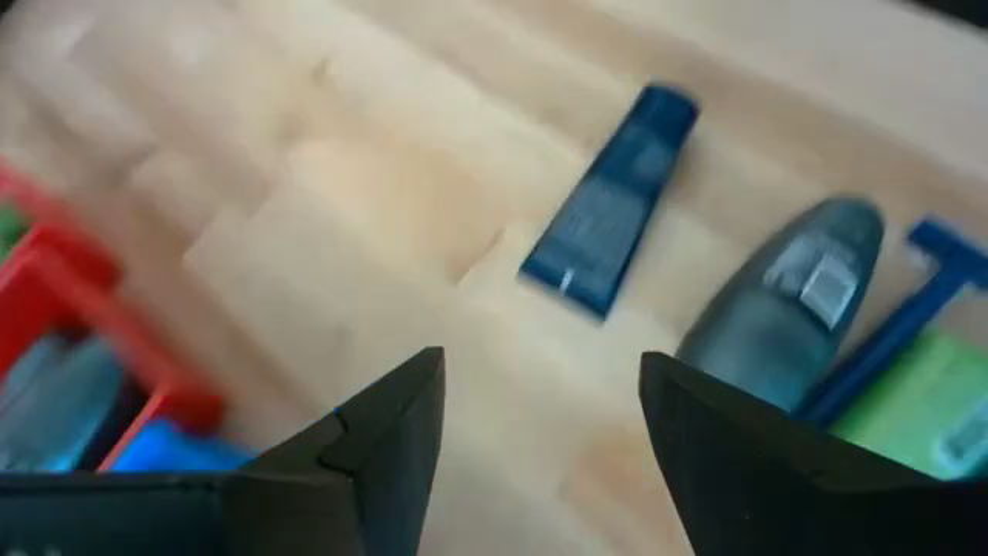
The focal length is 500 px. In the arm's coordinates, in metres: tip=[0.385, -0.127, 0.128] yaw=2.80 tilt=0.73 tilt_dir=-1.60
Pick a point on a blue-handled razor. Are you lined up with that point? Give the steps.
Blue-handled razor: at (927, 286)
Going straight down, the gripper lands at: (598, 414)
Offset right in the image: about 0.139 m
Offset up in the image: about 0.048 m
Image right, in the arm's axes = (cos(yaw), sin(yaw)) = (cos(2.80), sin(2.80)) = (-0.942, 0.335)
Image up, in the arm's axes = (-sin(yaw), cos(yaw)) = (-0.335, -0.942)
Move = offset right * image right + offset up * image up = 0.139 * (-0.942, 0.335) + 0.048 * (-0.335, -0.942) = (-0.147, 0.001) m
Target = tip + move = (0.385, -0.127) + (-0.147, 0.001) = (0.238, -0.126) m
Distance to move = sqrt((-0.147)^2 + 0.001^2) = 0.147 m
Lined up (within 0.02 m)? 0.147 >= 0.02, so no
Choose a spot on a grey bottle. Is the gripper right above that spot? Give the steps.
Grey bottle: at (788, 309)
Going straight down, the gripper lands at: (598, 414)
Offset right in the image: about 0.077 m
Offset up in the image: about 0.035 m
Image right, in the arm's axes = (cos(yaw), sin(yaw)) = (cos(2.80), sin(2.80)) = (-0.942, 0.335)
Image up, in the arm's axes = (-sin(yaw), cos(yaw)) = (-0.335, -0.942)
Move = offset right * image right + offset up * image up = 0.077 * (-0.942, 0.335) + 0.035 * (-0.335, -0.942) = (-0.084, -0.007) m
Target = tip + move = (0.385, -0.127) + (-0.084, -0.007) = (0.301, -0.134) m
Distance to move = sqrt((-0.084)^2 + (-0.007)^2) = 0.084 m
Lined up (within 0.02 m)? 0.084 >= 0.02, so no
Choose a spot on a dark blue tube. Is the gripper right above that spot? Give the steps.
Dark blue tube: at (609, 216)
Going straight down, the gripper lands at: (598, 414)
Offset right in the image: about 0.012 m
Offset up in the image: about 0.085 m
Image right, in the arm's axes = (cos(yaw), sin(yaw)) = (cos(2.80), sin(2.80)) = (-0.942, 0.335)
Image up, in the arm's axes = (-sin(yaw), cos(yaw)) = (-0.335, -0.942)
Move = offset right * image right + offset up * image up = 0.012 * (-0.942, 0.335) + 0.085 * (-0.335, -0.942) = (-0.040, -0.076) m
Target = tip + move = (0.385, -0.127) + (-0.040, -0.076) = (0.345, -0.203) m
Distance to move = sqrt((-0.040)^2 + (-0.076)^2) = 0.086 m
Lined up (within 0.02 m)? 0.086 >= 0.02, so no
